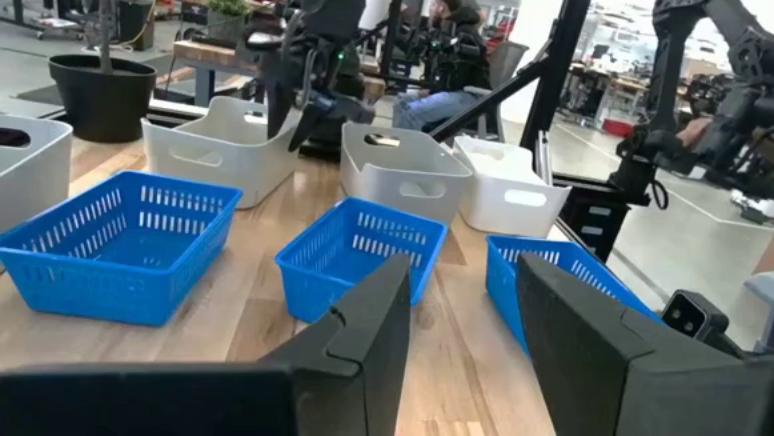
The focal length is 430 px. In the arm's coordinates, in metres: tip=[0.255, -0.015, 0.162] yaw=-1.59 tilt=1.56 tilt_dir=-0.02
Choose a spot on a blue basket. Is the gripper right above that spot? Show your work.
Blue basket: at (111, 247)
Going straight down, the gripper lands: below the image
Error right in the image ≈ -0.259 m
Error up in the image ≈ 0.243 m
Image right, in the arm's axes = (cos(yaw), sin(yaw)) = (cos(-1.59), sin(-1.59)) = (-0.019, -1.000)
Image up, in the arm's axes = (-sin(yaw), cos(yaw)) = (1.000, -0.019)
Move = error right × image right + error up × image up = -0.259 × (-0.019, -1.000) + 0.243 × (1.000, -0.019) = (0.248, 0.254) m
Goal = tip + move = (0.255, -0.015) + (0.248, 0.254) = (0.503, 0.239) m
Length of the move = √(0.248² + 0.254²) = 0.355 m
Lined up (within 0.02 m)? 0.355 ≥ 0.02, so no
